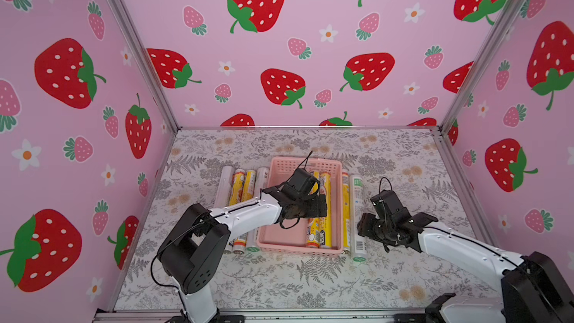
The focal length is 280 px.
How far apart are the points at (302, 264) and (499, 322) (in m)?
0.504
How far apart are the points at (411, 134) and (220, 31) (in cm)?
86.7
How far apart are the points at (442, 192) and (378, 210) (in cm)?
45.8
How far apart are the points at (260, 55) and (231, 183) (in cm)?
47.2
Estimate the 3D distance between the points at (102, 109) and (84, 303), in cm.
52.9
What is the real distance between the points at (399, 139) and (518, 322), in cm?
84.3
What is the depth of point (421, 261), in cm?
87.4
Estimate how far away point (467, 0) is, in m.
0.876
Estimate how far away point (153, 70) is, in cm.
103.3
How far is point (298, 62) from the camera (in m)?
1.032
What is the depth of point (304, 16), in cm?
91.6
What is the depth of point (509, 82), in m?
0.908
